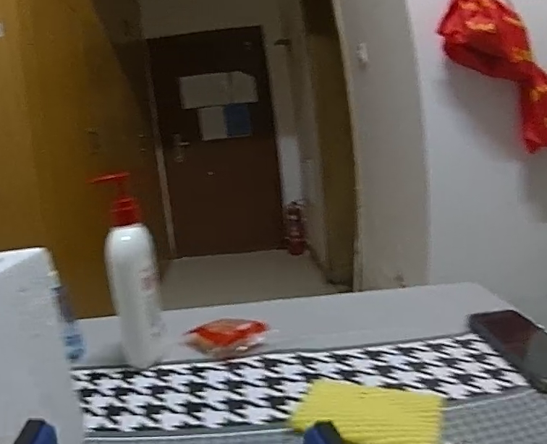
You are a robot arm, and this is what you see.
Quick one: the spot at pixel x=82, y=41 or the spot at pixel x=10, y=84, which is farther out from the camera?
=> the spot at pixel x=82, y=41
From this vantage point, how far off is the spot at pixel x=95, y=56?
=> 217 centimetres
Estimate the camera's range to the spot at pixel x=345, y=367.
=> 41 centimetres
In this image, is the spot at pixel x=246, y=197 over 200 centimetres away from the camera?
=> yes
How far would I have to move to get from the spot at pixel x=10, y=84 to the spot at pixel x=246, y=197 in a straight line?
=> 276 centimetres
